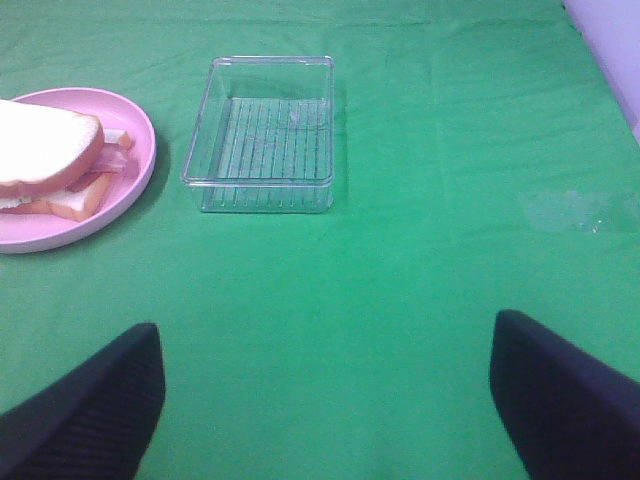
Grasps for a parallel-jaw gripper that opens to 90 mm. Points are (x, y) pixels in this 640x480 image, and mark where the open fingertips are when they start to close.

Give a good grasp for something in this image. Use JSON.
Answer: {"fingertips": [[183, 138], [226, 140]]}

